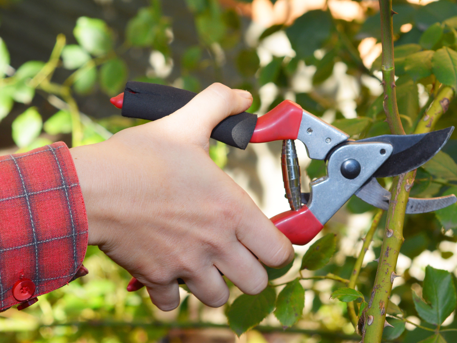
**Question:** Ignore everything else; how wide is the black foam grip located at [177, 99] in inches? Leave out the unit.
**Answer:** 0.7

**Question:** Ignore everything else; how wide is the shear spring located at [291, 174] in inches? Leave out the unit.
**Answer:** 0.4

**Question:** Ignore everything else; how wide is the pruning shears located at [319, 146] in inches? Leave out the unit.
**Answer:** 2.8

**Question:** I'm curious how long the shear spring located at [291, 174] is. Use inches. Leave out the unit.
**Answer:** 1.7

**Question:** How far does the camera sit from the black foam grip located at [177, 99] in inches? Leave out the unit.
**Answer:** 13.9

